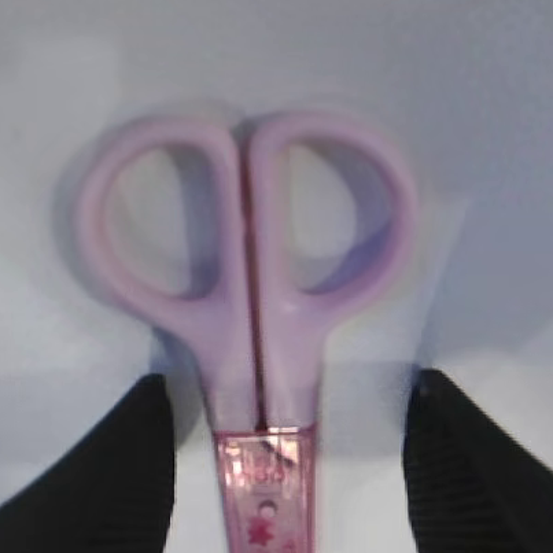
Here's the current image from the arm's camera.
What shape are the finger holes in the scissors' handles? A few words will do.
Rounded, teardrop-like loops
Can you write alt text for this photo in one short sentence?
Pink-handled scissors lie on a pale surface between two dark gripper fingers.
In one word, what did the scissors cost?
Unknown
Relative to the gripper, how far over to the left or right is the scissors located at x=258, y=297, in m? Answer in a sentence.
To be in line with the scissors located at x=258, y=297, the fingertips should slide 0.004 m to the left.
What is the vertical displacement of the scissors located at x=258, y=297 from the gripper axis in the tool frame, in m? Answer in a sentence.
Seen from the wrist camera, the scissors located at x=258, y=297 sit off the gripper axis vertically, at 0.021 m up.
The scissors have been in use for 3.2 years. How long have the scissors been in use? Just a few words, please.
3.2 years
